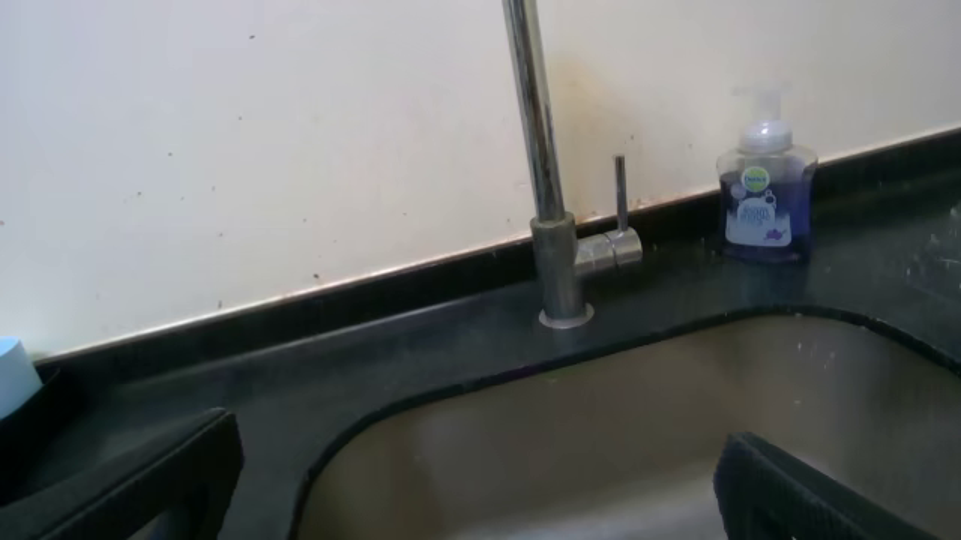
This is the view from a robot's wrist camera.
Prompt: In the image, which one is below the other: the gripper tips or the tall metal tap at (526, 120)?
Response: the gripper tips

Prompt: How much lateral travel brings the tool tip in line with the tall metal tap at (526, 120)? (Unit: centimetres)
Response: 3.1 cm right

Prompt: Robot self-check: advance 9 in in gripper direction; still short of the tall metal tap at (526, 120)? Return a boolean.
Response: true

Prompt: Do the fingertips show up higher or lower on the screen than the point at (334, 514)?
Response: higher

